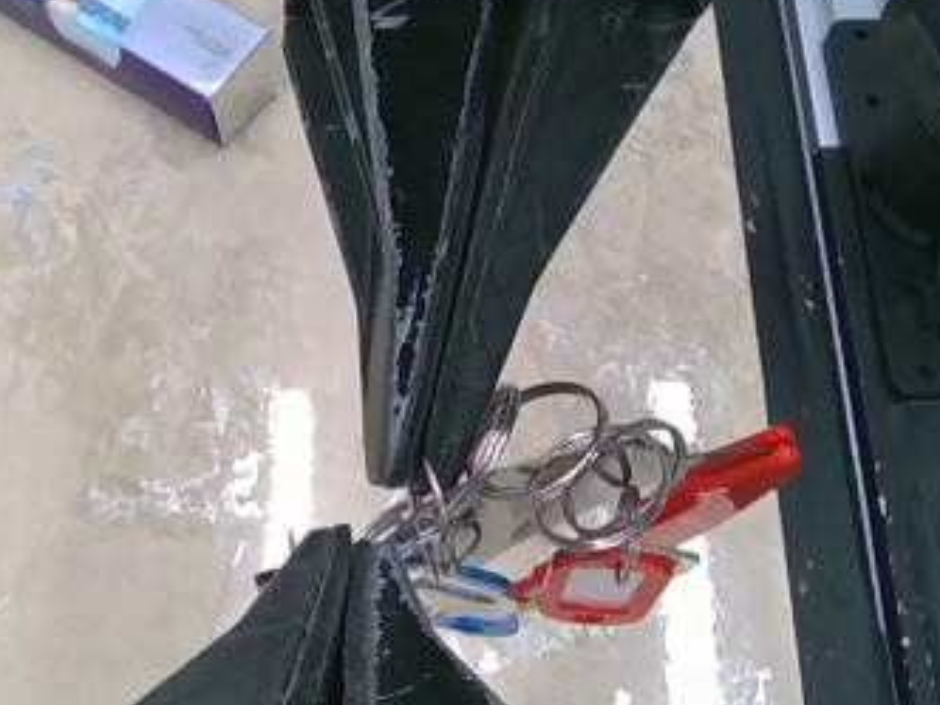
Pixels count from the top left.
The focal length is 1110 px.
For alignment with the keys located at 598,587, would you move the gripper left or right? right
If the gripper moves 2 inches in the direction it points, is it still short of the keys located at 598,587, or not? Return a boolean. false
